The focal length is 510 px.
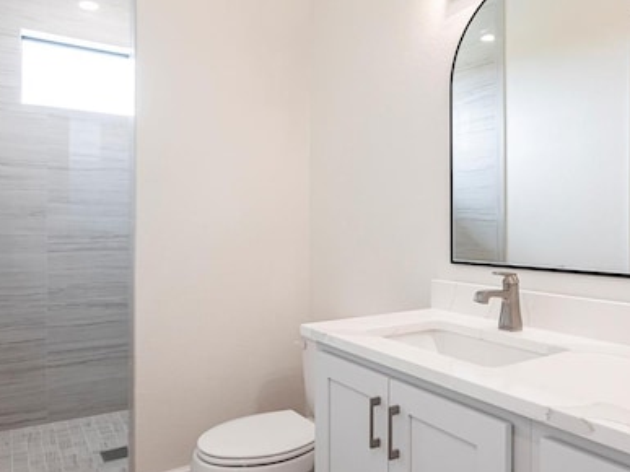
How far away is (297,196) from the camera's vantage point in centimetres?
253

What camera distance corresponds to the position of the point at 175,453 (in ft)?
7.19

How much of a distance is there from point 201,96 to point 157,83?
20 centimetres

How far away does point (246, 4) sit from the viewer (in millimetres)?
2353

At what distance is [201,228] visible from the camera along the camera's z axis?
2.26 m

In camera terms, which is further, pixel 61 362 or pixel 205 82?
pixel 61 362

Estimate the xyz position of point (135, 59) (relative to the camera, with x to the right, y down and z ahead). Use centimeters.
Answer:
(-74, -73, 208)

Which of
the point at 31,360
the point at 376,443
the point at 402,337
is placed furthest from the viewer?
the point at 31,360

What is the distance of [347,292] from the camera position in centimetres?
230

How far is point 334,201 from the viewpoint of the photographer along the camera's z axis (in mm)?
2373

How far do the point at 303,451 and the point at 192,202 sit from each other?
112 centimetres

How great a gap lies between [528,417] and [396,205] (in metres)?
1.20

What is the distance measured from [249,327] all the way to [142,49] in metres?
1.31

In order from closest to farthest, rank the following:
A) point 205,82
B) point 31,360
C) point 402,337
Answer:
point 402,337, point 205,82, point 31,360

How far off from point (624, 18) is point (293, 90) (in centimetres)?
149

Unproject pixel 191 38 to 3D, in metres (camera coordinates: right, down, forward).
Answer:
(-0.55, -0.87, 2.22)

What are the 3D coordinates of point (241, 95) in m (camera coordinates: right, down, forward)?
(-0.34, -0.66, 2.36)

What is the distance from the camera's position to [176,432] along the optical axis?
2.20m

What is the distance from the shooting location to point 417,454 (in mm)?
1164

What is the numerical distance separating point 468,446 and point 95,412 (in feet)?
8.98

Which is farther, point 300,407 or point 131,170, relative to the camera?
point 300,407

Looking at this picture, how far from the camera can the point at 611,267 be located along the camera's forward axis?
1.37m

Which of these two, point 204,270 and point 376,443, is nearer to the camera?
point 376,443
